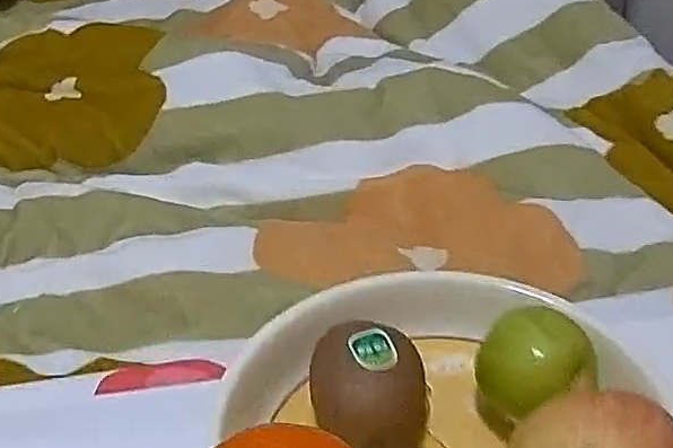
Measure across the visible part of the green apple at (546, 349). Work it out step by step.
True size ~ 5.2 cm
Edge pixels: (476, 383), (585, 331)
Size in the image = sqrt((585 - 476)**2 + (383 - 331)**2) = 121 px
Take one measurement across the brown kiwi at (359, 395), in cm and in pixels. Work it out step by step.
True size ~ 4.8 cm
Edge pixels: (311, 395), (427, 395)
Size in the image = 427 - 311 = 116 px
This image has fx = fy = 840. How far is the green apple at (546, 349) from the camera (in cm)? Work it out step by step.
Distance from the camera = focal length * true size / size in the image = 840 * 5.2 / 121 = 36.1 cm
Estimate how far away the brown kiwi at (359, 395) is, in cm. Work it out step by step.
Distance from the camera = focal length * true size / size in the image = 840 * 4.8 / 116 = 34.8 cm
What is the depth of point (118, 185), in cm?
81.6
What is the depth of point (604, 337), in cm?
36.1
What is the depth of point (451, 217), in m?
0.753
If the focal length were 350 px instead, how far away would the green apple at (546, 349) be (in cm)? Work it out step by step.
Distance from the camera = focal length * true size / size in the image = 350 * 5.2 / 121 = 15.0 cm
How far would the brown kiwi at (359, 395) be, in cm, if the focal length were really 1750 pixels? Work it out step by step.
Distance from the camera = focal length * true size / size in the image = 1750 * 4.8 / 116 = 72.4 cm
